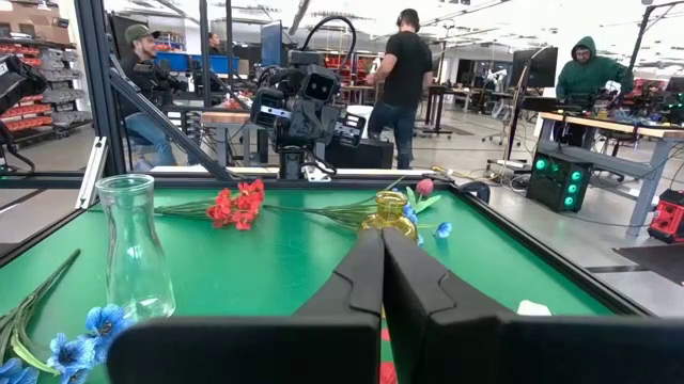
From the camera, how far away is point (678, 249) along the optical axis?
2460 millimetres

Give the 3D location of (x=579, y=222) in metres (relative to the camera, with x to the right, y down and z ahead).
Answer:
(1.991, 0.276, 2.839)

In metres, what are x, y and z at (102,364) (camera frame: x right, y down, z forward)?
(-0.197, 0.145, 0.282)

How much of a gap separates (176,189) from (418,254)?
715 millimetres

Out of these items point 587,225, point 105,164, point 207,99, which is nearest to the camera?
point 105,164

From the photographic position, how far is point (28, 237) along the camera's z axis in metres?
0.489

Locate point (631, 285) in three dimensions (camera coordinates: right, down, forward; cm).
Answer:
(168.9, 55.9, 198.1)

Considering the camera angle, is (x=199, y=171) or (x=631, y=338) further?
(x=199, y=171)

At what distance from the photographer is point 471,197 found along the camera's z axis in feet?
2.376

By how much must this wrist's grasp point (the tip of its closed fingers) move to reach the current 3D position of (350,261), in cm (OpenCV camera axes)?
(-0.8, -0.2, -2.9)

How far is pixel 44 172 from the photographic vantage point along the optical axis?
73.6 cm

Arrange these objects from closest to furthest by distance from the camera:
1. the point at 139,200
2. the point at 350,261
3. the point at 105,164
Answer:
1. the point at 350,261
2. the point at 139,200
3. the point at 105,164

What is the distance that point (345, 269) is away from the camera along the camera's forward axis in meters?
0.076

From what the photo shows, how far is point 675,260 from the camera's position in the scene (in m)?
2.285

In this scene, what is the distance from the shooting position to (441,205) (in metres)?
0.704

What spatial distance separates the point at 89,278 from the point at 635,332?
49.5 cm

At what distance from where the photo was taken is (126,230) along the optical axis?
295 millimetres

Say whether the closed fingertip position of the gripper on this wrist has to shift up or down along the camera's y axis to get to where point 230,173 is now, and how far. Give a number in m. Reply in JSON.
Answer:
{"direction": "up", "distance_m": 0.054}

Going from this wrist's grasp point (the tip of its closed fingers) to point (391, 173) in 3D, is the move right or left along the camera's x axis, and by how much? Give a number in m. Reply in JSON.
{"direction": "right", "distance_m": 0.124}

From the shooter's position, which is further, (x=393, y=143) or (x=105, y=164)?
(x=393, y=143)

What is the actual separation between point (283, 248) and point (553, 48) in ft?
12.579

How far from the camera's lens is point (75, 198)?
69.2cm

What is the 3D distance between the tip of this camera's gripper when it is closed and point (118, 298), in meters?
0.294

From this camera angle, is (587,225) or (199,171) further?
(587,225)

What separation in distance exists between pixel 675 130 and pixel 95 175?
3292 millimetres

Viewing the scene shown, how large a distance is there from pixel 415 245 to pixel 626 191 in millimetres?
3730

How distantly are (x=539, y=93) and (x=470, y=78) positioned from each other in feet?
4.487
